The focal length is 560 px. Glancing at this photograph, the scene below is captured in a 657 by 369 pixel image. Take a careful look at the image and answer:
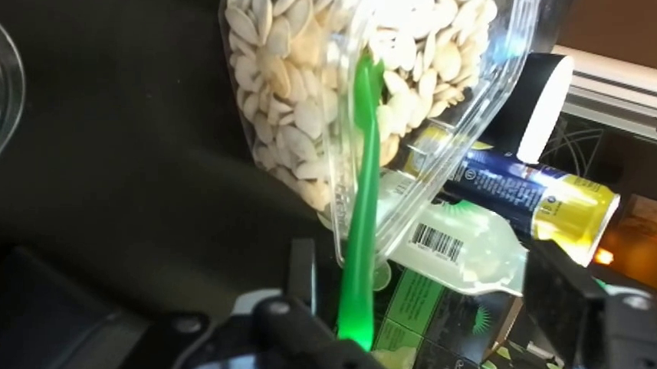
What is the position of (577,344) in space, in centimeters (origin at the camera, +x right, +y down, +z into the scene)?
(6.1, 3.9, 13.8)

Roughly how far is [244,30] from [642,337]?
160mm

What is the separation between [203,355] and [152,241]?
12.8 cm

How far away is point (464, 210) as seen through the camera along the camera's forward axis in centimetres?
30.4

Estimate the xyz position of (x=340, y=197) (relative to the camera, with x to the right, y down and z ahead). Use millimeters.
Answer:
(5, 5, 218)

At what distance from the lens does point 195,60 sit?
212 millimetres

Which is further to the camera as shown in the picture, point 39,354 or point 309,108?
point 309,108

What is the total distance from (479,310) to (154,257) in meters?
0.23

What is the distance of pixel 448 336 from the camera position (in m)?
0.38

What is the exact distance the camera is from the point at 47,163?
0.568ft

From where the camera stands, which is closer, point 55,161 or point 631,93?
point 55,161

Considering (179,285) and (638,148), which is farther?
(638,148)

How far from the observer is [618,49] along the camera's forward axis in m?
1.90

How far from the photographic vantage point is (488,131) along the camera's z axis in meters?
0.47

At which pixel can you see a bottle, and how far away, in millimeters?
(467, 249), 292 millimeters

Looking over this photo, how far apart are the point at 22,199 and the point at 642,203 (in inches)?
276.30

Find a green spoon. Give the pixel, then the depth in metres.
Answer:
[367,185], 0.185 metres

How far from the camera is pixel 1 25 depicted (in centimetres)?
14.8

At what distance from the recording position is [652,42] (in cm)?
183.5

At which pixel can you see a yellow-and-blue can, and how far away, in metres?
(520, 195), 0.383 metres
